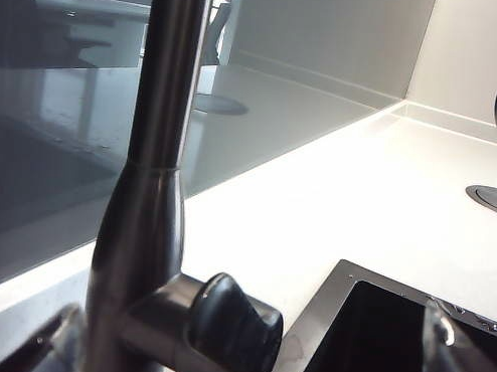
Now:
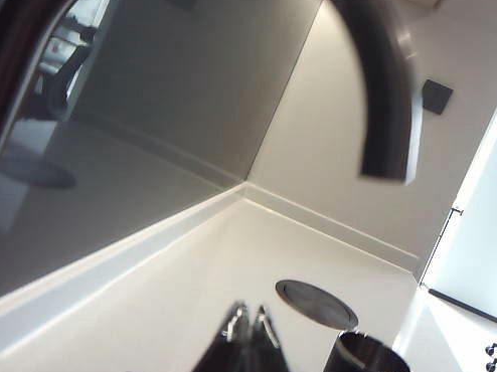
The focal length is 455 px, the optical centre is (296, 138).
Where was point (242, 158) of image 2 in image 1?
[401, 73]
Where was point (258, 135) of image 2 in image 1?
[414, 47]
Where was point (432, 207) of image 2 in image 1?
out of view
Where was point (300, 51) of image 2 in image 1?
out of view
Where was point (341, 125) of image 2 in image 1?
out of view
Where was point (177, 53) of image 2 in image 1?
out of view
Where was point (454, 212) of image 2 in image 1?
out of view
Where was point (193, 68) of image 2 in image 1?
out of view
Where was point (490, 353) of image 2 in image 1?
out of view
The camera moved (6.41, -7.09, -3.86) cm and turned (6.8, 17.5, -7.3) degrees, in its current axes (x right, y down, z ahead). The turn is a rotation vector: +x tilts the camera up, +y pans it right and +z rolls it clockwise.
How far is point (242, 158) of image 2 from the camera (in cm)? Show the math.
Same point in image 1: (401, 73)
Lens distortion: small
Corrected for the turn = (401, 73) rotated by (-6.8, -17.5, 7.3) degrees = (264, 133)
Parallax in y = 133 − 158 = -25 px
Pixels from centre = 133 − 138 = -5 px
Depth = (focal length × move down − pixels from centre × move ahead) ÷ parallax = (455 × (-7.09) − (-5) × (-3.86)) ÷ (-25) = (-3225.95 − 19.3) ÷ (-25) = -3245.25 ÷ (-25) = 129.8 cm
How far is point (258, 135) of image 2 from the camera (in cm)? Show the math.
Same point in image 1: (414, 47)
Lens distortion: small
Corrected for the turn = (414, 47) rotated by (-6.8, -17.5, 7.3) degrees = (279, 111)
Parallax in y = 111 − 135 = -24 px
Pixels from centre = 111 − 138 = -27 px
Depth = (focal length × move down − pixels from centre × move ahead) ÷ parallax = (455 × (-7.09) − (-27) × (-3.86)) ÷ (-24) = (-3225.95 − 104.22) ÷ (-24) = -3330.17 ÷ (-24) = 138.8 cm
